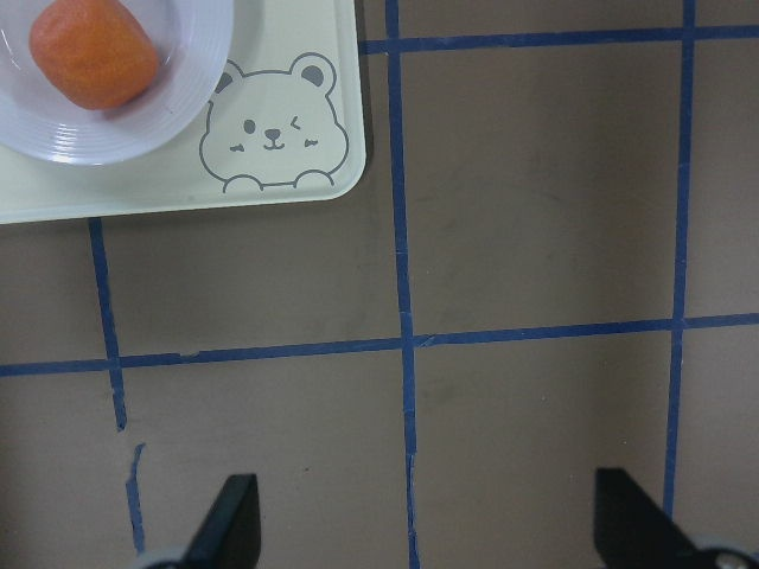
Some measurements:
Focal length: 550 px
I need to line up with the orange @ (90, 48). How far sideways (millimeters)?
left by 199 mm
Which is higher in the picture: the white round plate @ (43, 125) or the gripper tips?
the white round plate @ (43, 125)
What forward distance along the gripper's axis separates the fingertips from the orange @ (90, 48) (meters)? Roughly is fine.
around 0.21 m
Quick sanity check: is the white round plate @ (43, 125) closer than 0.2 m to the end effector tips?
no
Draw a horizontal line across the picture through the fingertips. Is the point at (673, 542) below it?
yes
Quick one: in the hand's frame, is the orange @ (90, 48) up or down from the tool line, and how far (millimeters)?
up by 187 mm
